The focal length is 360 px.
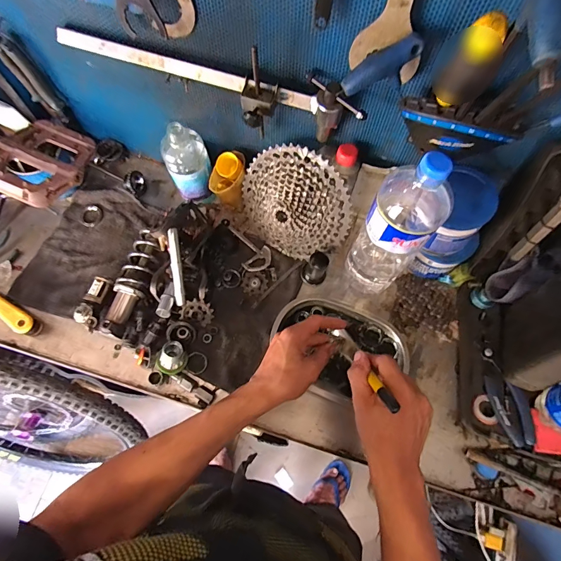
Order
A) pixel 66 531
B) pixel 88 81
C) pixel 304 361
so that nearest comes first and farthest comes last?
pixel 66 531 → pixel 304 361 → pixel 88 81

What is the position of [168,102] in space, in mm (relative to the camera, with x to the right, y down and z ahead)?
(-177, -281, 569)

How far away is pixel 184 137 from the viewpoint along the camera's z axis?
1.866 feet

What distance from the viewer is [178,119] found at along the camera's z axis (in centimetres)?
59.6

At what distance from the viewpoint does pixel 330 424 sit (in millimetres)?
569

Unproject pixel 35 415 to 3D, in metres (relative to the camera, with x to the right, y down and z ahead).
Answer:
(-0.715, 0.394, 1.050)

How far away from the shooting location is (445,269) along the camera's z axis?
621mm

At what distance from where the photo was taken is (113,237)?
2.226ft

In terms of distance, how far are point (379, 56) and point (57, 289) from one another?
0.612 metres

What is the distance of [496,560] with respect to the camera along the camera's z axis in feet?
3.163

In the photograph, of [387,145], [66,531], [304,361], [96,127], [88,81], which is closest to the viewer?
[66,531]

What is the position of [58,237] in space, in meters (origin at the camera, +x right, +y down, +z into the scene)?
(-0.415, -0.081, 0.672)

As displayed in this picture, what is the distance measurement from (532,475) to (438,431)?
13.4cm

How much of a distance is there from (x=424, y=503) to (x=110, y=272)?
0.591 meters

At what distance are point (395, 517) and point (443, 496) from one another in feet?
2.785

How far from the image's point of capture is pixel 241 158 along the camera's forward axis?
636 millimetres

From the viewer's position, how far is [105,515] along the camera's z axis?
0.349 m

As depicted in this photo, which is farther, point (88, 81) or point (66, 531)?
point (88, 81)

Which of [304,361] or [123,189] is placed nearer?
[304,361]

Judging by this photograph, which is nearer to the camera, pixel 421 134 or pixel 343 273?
pixel 421 134

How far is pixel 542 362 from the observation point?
1.522ft

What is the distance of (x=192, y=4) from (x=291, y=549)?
1.974ft

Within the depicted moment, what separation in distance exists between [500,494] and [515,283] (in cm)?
31.2
